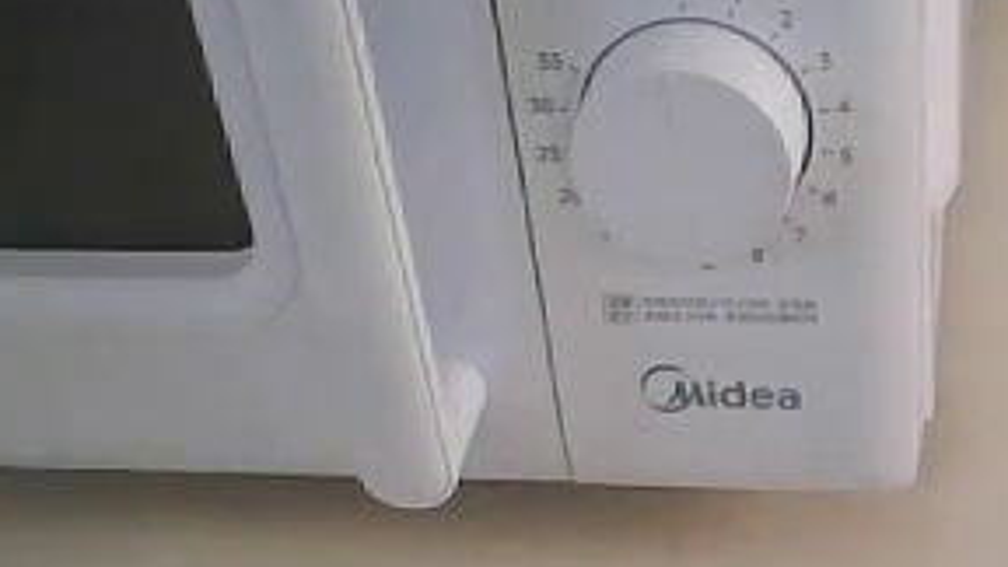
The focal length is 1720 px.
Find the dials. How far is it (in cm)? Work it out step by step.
Pixel: (694, 148)
Edges: (649, 264), (728, 28)
Size in the image = sqrt((728 - 649)**2 + (264 - 28)**2) = 249 px
Real size ~ 5.0 cm
Depth = focal length * real size / size in the image = 1720 * 5.0 / 249 = 34.5 cm
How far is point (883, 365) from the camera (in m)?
0.36
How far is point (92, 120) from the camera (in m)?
0.37
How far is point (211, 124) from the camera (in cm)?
36.0
